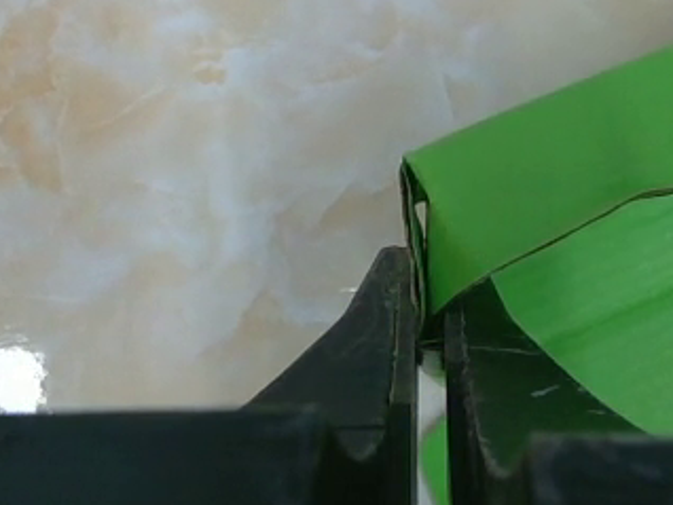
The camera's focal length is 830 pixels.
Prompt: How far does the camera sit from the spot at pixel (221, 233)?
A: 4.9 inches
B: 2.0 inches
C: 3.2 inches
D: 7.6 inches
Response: D: 7.6 inches

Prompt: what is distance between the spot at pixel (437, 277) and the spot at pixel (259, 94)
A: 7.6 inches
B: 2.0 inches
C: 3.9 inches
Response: C: 3.9 inches

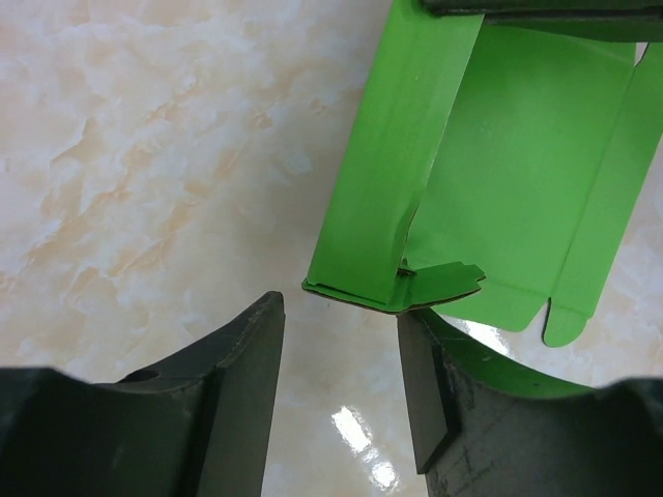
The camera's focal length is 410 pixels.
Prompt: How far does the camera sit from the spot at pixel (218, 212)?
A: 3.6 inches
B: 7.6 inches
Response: B: 7.6 inches

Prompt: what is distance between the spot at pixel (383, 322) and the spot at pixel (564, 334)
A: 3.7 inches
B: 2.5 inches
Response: A: 3.7 inches

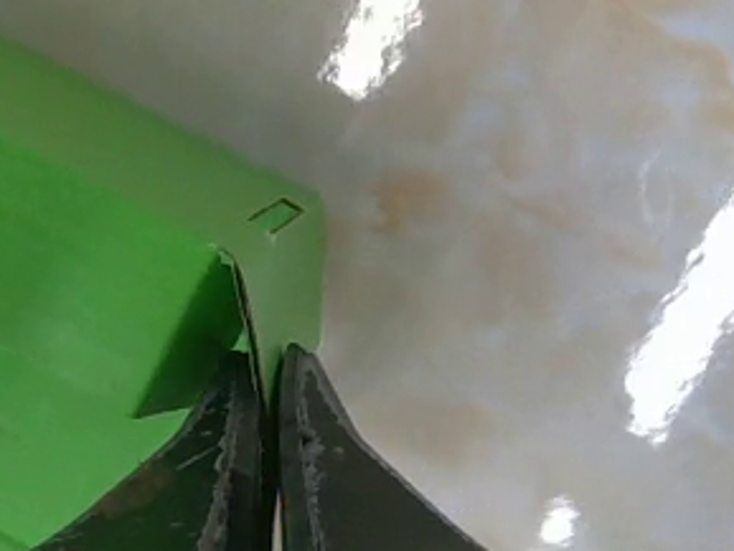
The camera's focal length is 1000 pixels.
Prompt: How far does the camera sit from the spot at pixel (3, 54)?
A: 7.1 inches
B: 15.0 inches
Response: A: 7.1 inches

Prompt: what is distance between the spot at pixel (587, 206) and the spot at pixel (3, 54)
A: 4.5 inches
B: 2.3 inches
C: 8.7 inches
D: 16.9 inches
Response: A: 4.5 inches

